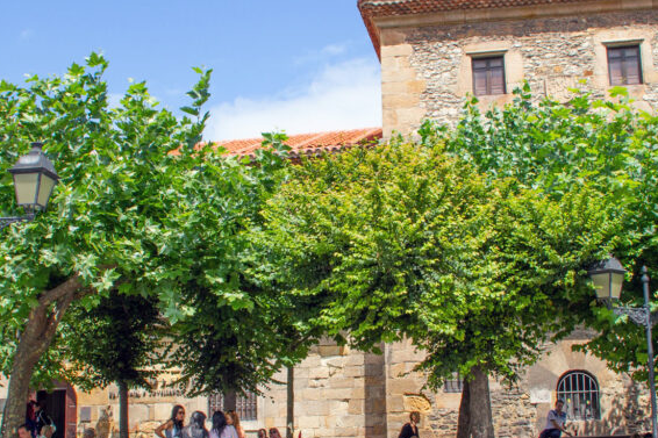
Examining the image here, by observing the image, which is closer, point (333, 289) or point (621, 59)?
point (333, 289)

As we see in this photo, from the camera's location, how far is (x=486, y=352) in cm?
1245

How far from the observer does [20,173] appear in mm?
9403

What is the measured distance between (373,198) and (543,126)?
4391 mm

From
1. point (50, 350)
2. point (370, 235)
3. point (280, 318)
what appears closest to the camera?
point (370, 235)

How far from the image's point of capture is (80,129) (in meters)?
12.8

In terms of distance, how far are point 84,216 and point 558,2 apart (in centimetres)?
1558

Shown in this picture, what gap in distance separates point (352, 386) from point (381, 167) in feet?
37.0

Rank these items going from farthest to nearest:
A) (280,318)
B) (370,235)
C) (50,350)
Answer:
1. (50,350)
2. (280,318)
3. (370,235)

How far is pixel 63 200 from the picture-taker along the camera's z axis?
1160cm

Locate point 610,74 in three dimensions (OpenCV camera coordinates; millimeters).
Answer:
(7383, -3766, 22404)

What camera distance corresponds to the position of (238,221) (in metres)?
13.5

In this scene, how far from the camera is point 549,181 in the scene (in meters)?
13.3

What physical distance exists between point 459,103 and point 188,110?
11015 millimetres

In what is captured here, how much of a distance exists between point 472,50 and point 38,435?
14.4 metres

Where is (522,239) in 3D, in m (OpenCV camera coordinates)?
(2.81, 0.31, 12.32)

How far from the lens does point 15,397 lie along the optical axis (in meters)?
13.5

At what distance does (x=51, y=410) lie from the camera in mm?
26064

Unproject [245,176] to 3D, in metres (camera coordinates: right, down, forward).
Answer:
(-1.34, -0.69, 13.77)

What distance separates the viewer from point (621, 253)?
494 inches

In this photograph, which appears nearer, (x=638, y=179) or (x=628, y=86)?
(x=638, y=179)

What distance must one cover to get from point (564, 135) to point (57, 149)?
27.2 ft

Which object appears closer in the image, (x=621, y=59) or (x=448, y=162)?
(x=448, y=162)
